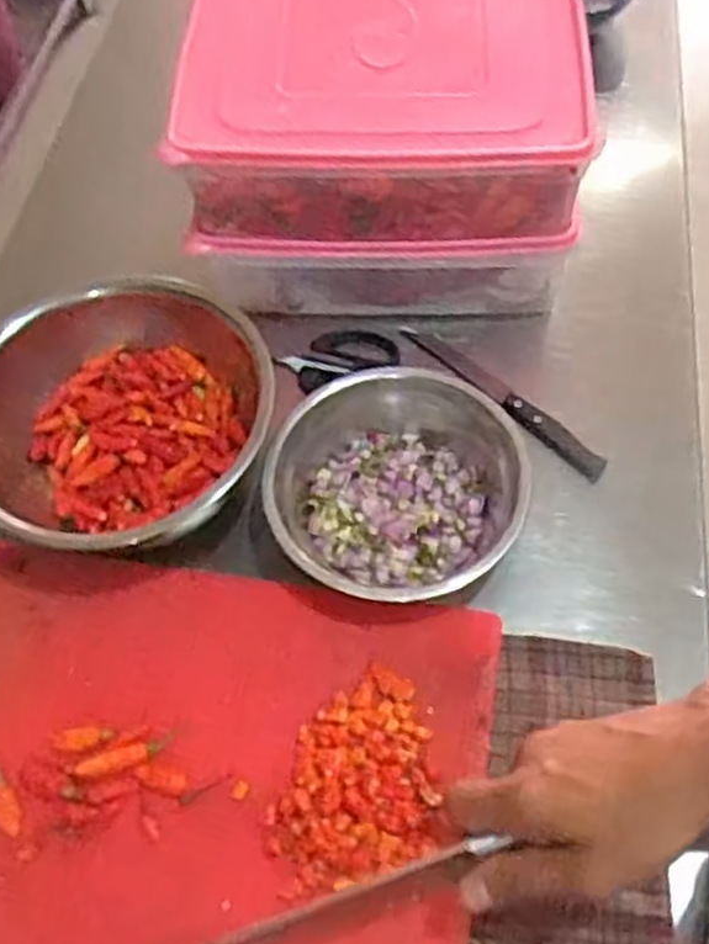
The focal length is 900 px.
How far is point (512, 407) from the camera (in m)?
0.675
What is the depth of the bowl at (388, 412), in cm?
61.2
